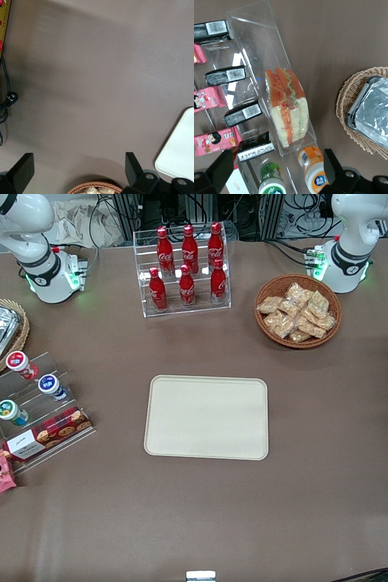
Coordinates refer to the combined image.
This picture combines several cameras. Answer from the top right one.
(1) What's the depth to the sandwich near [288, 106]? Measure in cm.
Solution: Around 20.3 cm
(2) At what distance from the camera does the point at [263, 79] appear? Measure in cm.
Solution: Around 43.6 cm
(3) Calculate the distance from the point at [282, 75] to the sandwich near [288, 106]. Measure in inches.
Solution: Around 3.1 in
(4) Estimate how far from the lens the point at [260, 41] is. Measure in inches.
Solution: Around 16.6 in
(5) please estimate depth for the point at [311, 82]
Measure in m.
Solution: Around 0.458 m
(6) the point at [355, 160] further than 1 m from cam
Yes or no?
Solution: No
